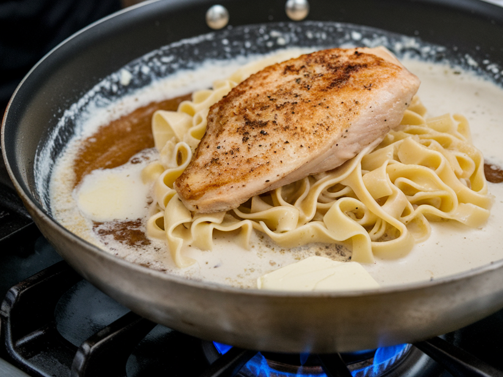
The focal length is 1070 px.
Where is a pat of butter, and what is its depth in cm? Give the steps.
Pixel: (318, 276)
Opposite edges: (257, 279), (371, 276)
Size in pixels = √((371 − 257)² + (279 − 276)²) = 114 px
Physical size ≈ 5.3 cm
Depth = focal length × physical size / size in pixels = 1070 × 5.3 / 114 = 49.7 cm
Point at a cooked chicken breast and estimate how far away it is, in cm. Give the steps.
Pixel: (294, 125)
Opposite edges: (176, 186), (401, 67)
Size in pixels = √((401 − 176)² + (186 − 67)²) = 255 px
Physical size ≈ 13.6 cm
Depth = focal length × physical size / size in pixels = 1070 × 13.6 / 255 = 57.1 cm
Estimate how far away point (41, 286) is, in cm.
52.1
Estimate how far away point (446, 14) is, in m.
0.682
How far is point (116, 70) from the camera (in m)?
0.658
